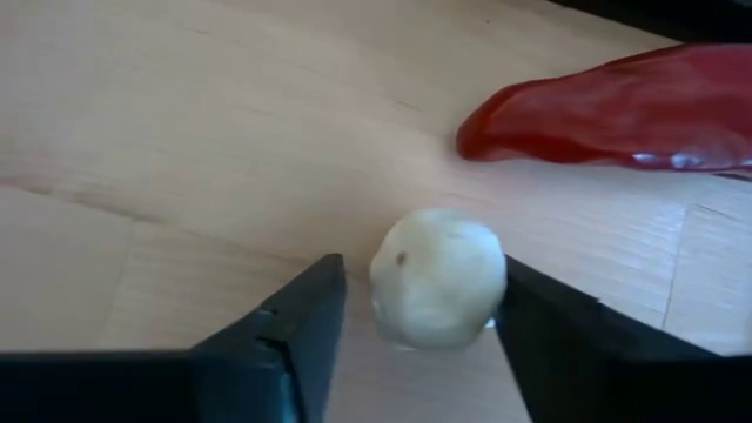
**If you widened the canvas to add room next to the whitish garlic bulb on the side away from the dark red chili at pixel 611,112, which edge would you extend, left or right?
a: right
b: left**
b

**If you walked around to the far side and faced the camera, would the dark red chili at pixel 611,112 be on your right or left relative to the whitish garlic bulb?
a: right
b: left**
b

